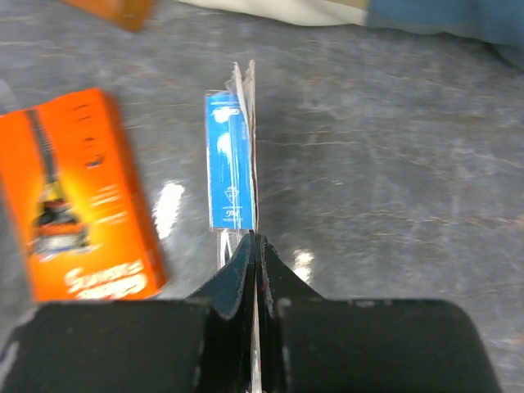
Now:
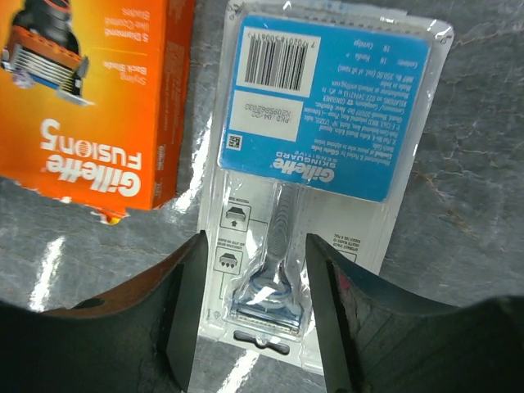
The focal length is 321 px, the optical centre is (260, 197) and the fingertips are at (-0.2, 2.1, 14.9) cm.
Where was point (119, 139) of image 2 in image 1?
[122, 258]
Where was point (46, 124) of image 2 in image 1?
[70, 275]
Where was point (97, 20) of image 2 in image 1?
[85, 202]
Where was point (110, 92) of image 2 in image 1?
[106, 235]
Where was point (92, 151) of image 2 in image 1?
[105, 276]
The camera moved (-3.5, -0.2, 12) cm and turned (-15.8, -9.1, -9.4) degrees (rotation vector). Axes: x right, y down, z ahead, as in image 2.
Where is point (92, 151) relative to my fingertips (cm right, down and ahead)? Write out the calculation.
Same point in image 1: (105, 276)
Lens distortion: too large to triangulate
Estimated depth ≈ 16.7 cm
Right of the camera = (x − centre x) × depth / focal length = (92 − 260) × 16.7 / 321 = -8.7 cm
Down from the camera = (y − centre y) × depth / focal length = (151 − 197) × 16.7 / 321 = -2.4 cm
From the fingertips = (right, down, depth) − fingertips = (-8.7, -2.4, 16.7) − (-0.2, 2.1, 14.9) = (-8.5, -4.5, 1.8) cm
Between the fingers? no
